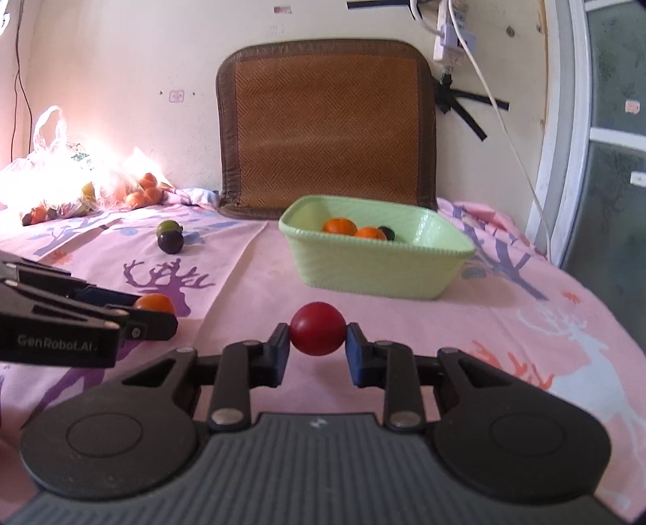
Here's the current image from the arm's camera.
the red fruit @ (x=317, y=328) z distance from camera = 13.5 centimeters
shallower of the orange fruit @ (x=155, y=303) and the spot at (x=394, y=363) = the spot at (x=394, y=363)
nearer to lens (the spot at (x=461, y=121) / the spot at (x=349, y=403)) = the spot at (x=349, y=403)
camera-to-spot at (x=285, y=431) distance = 5.1 centimeters
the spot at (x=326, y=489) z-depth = 3.8 centimeters
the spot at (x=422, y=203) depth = 51.9 centimeters
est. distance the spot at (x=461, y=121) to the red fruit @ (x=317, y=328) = 52.4 centimeters
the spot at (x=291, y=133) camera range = 49.4 centimeters
